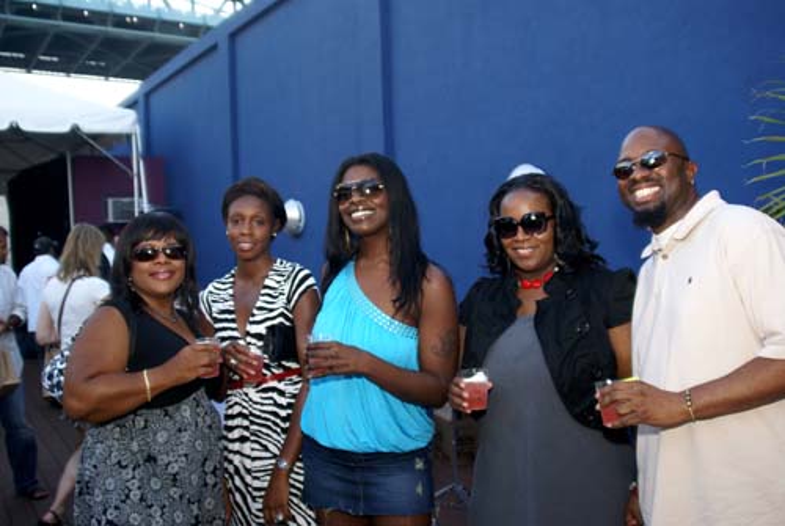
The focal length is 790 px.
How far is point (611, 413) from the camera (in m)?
1.642
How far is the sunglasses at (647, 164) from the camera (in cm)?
188.0
